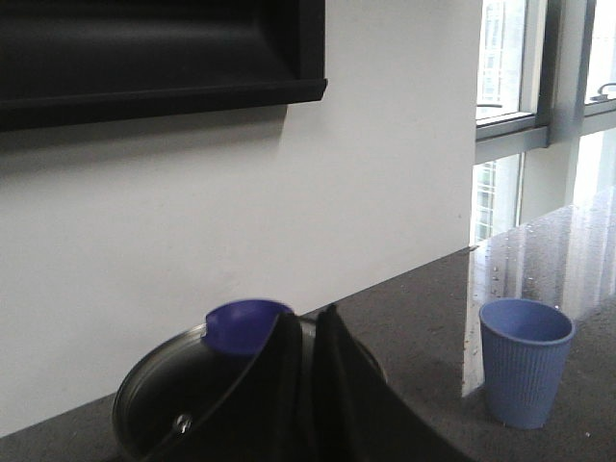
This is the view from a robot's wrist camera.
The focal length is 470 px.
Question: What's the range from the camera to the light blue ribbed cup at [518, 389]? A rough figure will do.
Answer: 43 cm

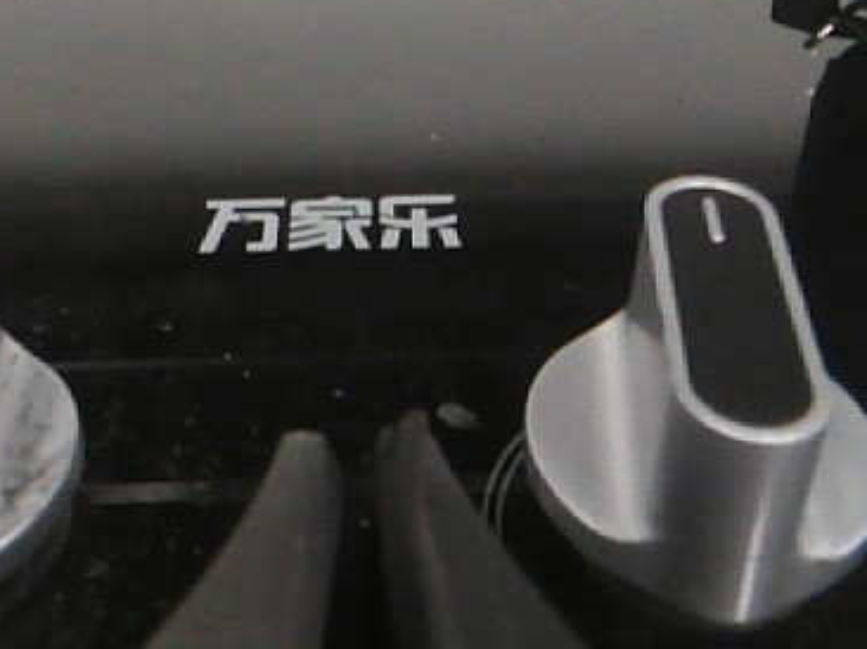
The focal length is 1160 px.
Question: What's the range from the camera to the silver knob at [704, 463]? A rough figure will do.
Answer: 12 cm

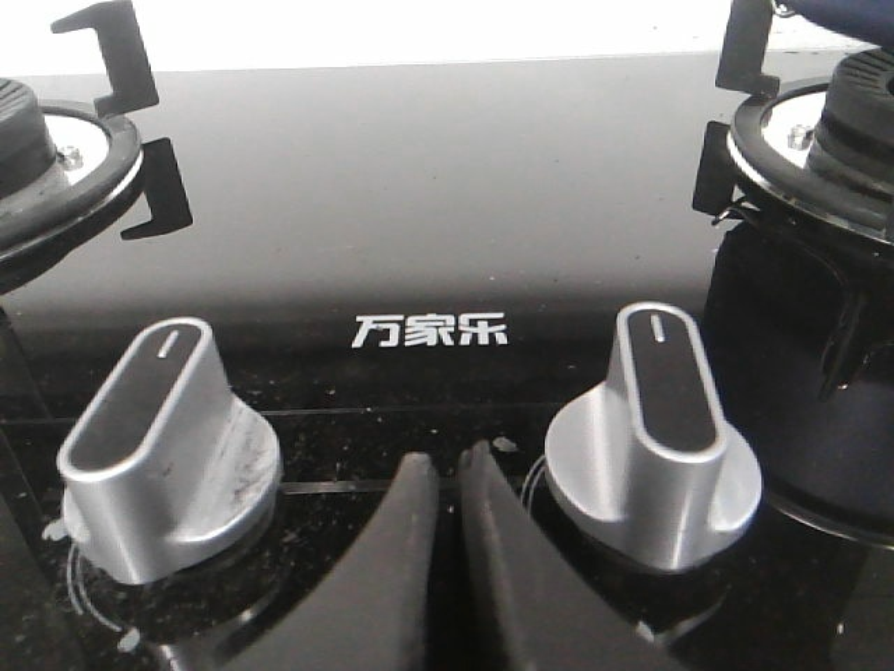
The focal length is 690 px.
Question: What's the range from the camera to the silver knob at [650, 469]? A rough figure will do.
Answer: 12 cm

